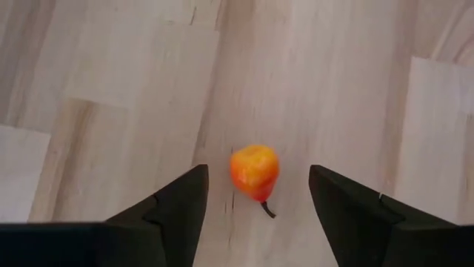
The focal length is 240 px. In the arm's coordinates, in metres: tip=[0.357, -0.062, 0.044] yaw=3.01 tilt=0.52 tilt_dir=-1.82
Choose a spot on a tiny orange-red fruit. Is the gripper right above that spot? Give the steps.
Tiny orange-red fruit: pixel (254, 160)
Where the gripper would land: (254, 177)
Error right in the picture ≈ 0.001 m
Error up in the picture ≈ 0.010 m
Picture right, in the arm's axes = (cos(yaw), sin(yaw)) = (cos(3.01), sin(3.01)) = (-0.991, 0.131)
Picture up, in the arm's axes = (-sin(yaw), cos(yaw)) = (-0.131, -0.991)
Move = error right × picture right + error up × picture up = 0.001 × (-0.991, 0.131) + 0.010 × (-0.131, -0.991) = (-0.002, -0.010) m
Goal = tip + move = (0.357, -0.062) + (-0.002, -0.010) = (0.355, -0.072) m
Length of the move = √((-0.002)² + (-0.010)²) = 0.010 m
Lined up (within 0.02 m)? 0.010 < 0.02, so yes
